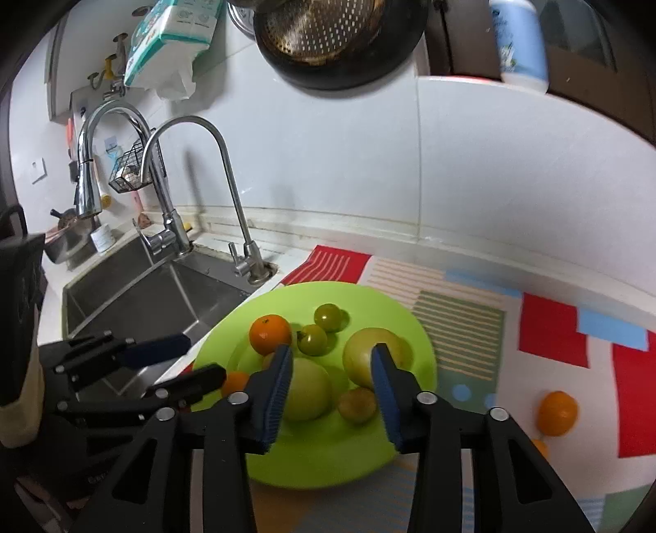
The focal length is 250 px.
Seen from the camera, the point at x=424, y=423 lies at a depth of 6.8 cm.
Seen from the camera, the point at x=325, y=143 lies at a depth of 29.7 cm.
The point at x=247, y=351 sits 23.4 cm from the camera.
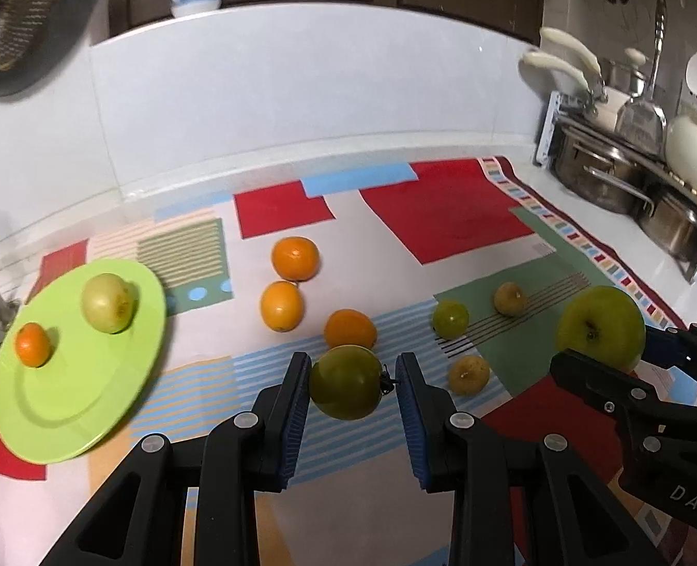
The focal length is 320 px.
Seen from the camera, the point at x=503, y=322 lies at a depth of 23.6 cm.
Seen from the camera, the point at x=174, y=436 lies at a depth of 16.1 cm.
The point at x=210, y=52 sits 25.5 cm from the camera.
